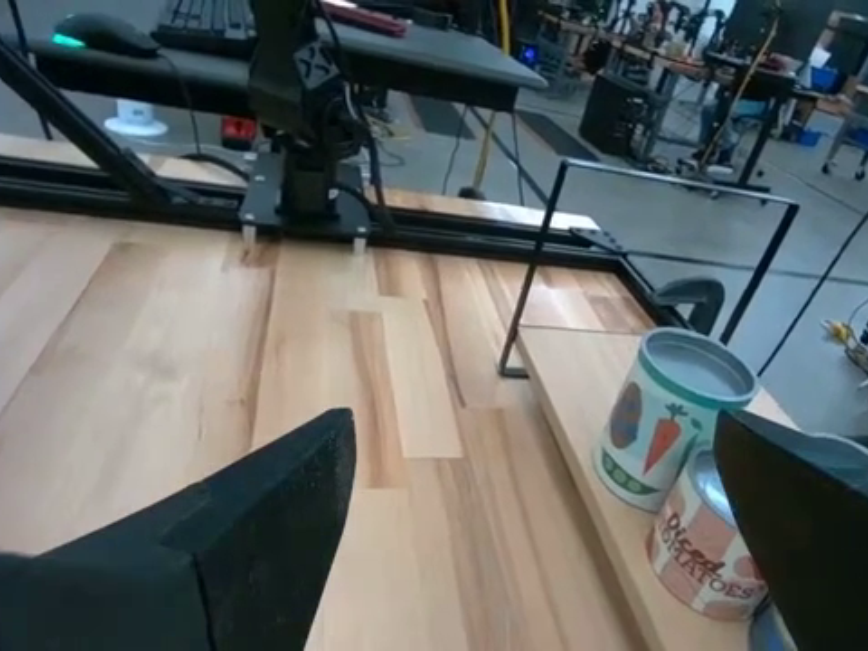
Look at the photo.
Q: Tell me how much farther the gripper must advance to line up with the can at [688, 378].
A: The can at [688, 378] is 18.6 centimeters ahead.
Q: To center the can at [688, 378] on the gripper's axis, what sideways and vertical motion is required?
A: It's 9.4 centimeters right and 7.8 centimeters down in the gripper's frame.
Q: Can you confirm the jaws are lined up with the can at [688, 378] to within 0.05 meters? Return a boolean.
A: False
